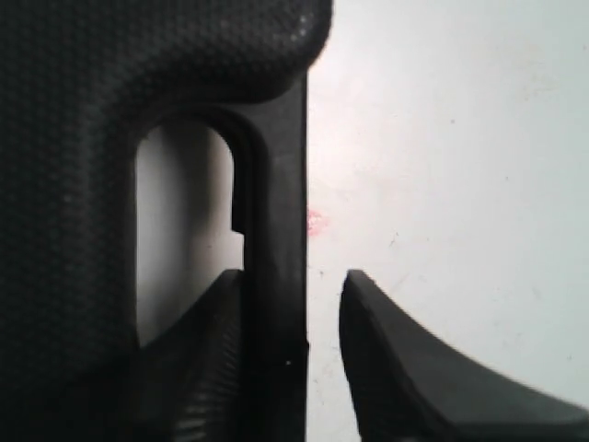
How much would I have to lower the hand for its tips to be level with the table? 2.5cm
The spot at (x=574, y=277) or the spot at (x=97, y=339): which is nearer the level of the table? the spot at (x=574, y=277)
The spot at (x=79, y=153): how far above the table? 5.4cm
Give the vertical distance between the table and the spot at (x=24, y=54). 5.3cm
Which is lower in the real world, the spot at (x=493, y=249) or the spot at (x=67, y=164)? the spot at (x=493, y=249)
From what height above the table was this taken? 13.3cm
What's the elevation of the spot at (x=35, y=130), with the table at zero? 5.3cm
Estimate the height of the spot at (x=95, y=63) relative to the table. 5.5cm
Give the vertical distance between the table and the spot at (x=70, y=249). 5.4cm
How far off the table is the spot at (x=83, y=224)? 5.3cm
